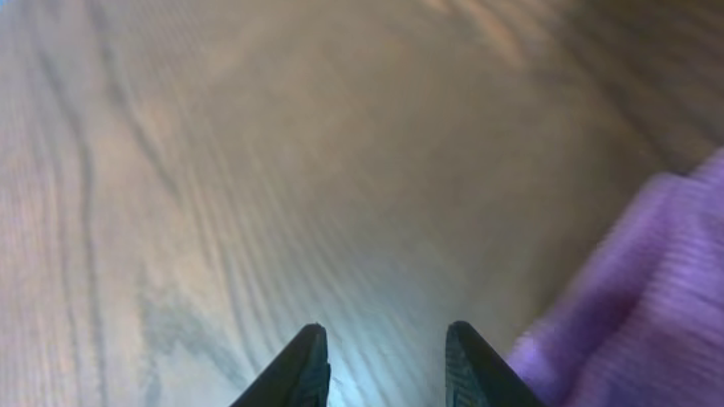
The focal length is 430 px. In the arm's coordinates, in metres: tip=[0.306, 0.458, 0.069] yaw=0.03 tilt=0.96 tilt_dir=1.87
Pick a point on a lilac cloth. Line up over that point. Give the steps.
Lilac cloth: at (663, 355)
Spot straight below the gripper: (451, 384)
Gap right in the picture ≈ 0.068 m
Gap up in the picture ≈ 0.007 m
Picture right, in the arm's axes = (cos(yaw), sin(yaw)) = (cos(0.03), sin(0.03)) = (1.000, 0.030)
Picture up, in the arm's axes = (-sin(yaw), cos(yaw)) = (-0.030, 1.000)
Move = gap right × picture right + gap up × picture up = 0.068 × (1.000, 0.030) + 0.007 × (-0.030, 1.000) = (0.068, 0.009) m
New position = tip + move = (0.306, 0.458) + (0.068, 0.009) = (0.374, 0.467) m
Length of the move = √(0.068² + 0.009²) = 0.069 m
Lined up before the move (within 0.02 m)? 0.069 ≥ 0.02, so no
